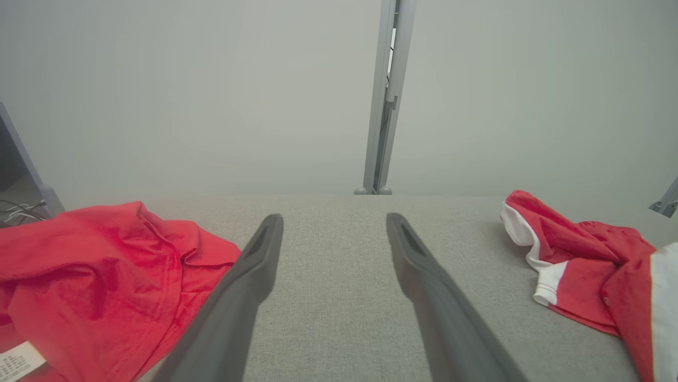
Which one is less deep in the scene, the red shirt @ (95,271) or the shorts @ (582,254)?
The red shirt is closest.
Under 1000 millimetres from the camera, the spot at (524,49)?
Yes
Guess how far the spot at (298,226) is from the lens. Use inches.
I'd estimate 15 inches.
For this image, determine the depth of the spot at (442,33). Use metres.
Close to 0.60 metres.
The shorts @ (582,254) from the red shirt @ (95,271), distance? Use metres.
My estimate is 0.49 metres.
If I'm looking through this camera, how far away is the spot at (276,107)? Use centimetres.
That's 66 centimetres.
